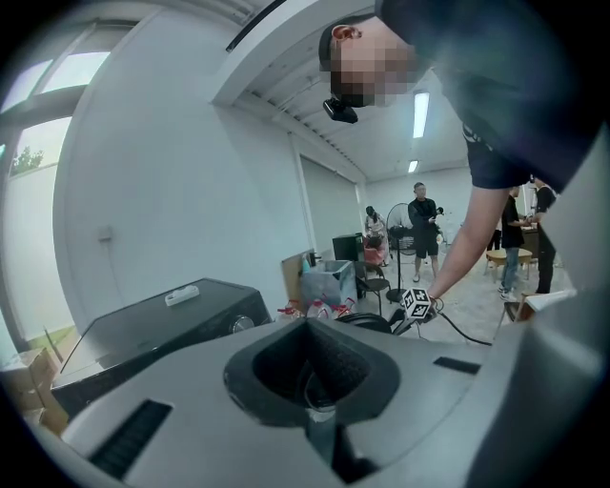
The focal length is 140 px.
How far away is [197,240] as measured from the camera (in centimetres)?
90.5

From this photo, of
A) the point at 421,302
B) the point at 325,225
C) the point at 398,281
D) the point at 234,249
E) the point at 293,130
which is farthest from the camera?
the point at 325,225

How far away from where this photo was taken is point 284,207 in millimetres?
1670

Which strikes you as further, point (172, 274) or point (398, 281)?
point (398, 281)

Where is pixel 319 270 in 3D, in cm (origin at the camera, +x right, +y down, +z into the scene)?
(20.6, 32.0, 187.3)

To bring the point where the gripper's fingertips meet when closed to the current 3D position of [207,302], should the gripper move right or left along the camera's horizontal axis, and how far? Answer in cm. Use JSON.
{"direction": "left", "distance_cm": 30.0}

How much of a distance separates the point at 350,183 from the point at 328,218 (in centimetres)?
239.2

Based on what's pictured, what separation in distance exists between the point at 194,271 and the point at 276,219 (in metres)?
0.963

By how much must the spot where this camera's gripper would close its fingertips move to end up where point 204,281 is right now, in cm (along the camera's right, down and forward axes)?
(-49.5, 12.1, 49.9)

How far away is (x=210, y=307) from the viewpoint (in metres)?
0.332

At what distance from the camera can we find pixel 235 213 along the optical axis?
1.170 m

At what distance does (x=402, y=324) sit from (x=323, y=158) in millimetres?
3143

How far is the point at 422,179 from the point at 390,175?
1.153 metres

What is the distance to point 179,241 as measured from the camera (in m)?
0.801

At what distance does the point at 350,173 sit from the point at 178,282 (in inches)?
182.21

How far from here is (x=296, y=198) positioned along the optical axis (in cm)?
187.8

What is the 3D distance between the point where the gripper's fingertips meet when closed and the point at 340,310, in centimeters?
115.6

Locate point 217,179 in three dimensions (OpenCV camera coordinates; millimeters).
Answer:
(-723, -558, 1033)

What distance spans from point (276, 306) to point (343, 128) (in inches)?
117.84

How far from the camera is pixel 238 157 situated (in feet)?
3.907

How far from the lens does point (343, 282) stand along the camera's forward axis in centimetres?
149.6

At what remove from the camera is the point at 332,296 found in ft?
4.890

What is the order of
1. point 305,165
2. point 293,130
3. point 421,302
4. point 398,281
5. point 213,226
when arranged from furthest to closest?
point 305,165 → point 398,281 → point 293,130 → point 213,226 → point 421,302

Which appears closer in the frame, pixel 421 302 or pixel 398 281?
pixel 421 302

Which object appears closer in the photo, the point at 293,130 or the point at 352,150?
the point at 293,130

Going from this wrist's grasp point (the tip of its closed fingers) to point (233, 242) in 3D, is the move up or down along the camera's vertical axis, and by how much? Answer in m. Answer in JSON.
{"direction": "up", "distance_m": 0.083}

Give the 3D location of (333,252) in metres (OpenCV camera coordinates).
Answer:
(0.603, 0.126, 2.950)
